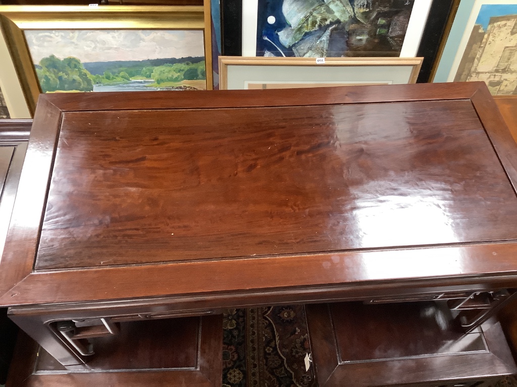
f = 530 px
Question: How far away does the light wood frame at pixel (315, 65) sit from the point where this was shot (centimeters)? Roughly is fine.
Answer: It's roughly 175 cm from the lens.

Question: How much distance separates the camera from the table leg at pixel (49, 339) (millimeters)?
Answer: 1198 mm.

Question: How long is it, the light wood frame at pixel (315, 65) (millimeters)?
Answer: My estimate is 660 mm.

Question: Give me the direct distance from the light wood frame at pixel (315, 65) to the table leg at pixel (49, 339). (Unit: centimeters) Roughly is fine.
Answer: approx 114 cm

